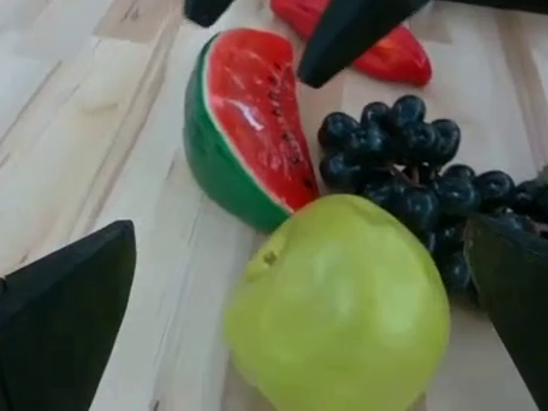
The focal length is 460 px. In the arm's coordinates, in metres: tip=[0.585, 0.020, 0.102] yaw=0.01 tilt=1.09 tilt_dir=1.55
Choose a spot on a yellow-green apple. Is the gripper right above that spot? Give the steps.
Yellow-green apple: at (340, 305)
Going straight down, the gripper lands at: (287, 308)
Offset right in the image ≈ 0.015 m
Offset up in the image ≈ -0.002 m
Image right, in the arm's axes = (cos(yaw), sin(yaw)) = (cos(0.01), sin(0.01)) = (1.000, 0.010)
Image up, in the arm's axes = (-sin(yaw), cos(yaw)) = (-0.010, 1.000)
Move = offset right × image right + offset up × image up = 0.015 × (1.000, 0.010) + (-0.002) × (-0.010, 1.000) = (0.015, -0.002) m
New position = tip + move = (0.585, 0.020) + (0.015, -0.002) = (0.600, 0.018) m
Length of the move = √(0.015² + (-0.002)²) = 0.015 m
Lined up (within 0.02 m)? 0.015 < 0.02, so yes
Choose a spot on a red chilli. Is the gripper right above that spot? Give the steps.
Red chilli: at (392, 55)
Going straight down, the gripper lands at: (287, 308)
Offset right in the image ≈ 0.076 m
Offset up in the image ≈ 0.180 m
Image right, in the arm's axes = (cos(yaw), sin(yaw)) = (cos(0.01), sin(0.01)) = (1.000, 0.010)
Image up, in the arm's axes = (-sin(yaw), cos(yaw)) = (-0.010, 1.000)
Move = offset right × image right + offset up × image up = 0.076 × (1.000, 0.010) + 0.180 × (-0.010, 1.000) = (0.074, 0.181) m
New position = tip + move = (0.585, 0.020) + (0.074, 0.181) = (0.659, 0.201) m
Length of the move = √(0.074² + 0.181²) = 0.196 m
Lined up (within 0.02 m)? 0.196 ≥ 0.02, so no
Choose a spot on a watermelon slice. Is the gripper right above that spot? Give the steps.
Watermelon slice: at (244, 125)
Going straight down, the gripper lands at: (287, 308)
Offset right in the image ≈ -0.014 m
Offset up in the image ≈ 0.102 m
Image right, in the arm's axes = (cos(yaw), sin(yaw)) = (cos(0.01), sin(0.01)) = (1.000, 0.010)
Image up, in the arm's axes = (-sin(yaw), cos(yaw)) = (-0.010, 1.000)
Move = offset right × image right + offset up × image up = -0.014 × (1.000, 0.010) + 0.102 × (-0.010, 1.000) = (-0.015, 0.102) m
New position = tip + move = (0.585, 0.020) + (-0.015, 0.102) = (0.570, 0.122) m
Length of the move = √((-0.015)² + 0.102²) = 0.103 m
Lined up (within 0.02 m)? 0.103 ≥ 0.02, so no
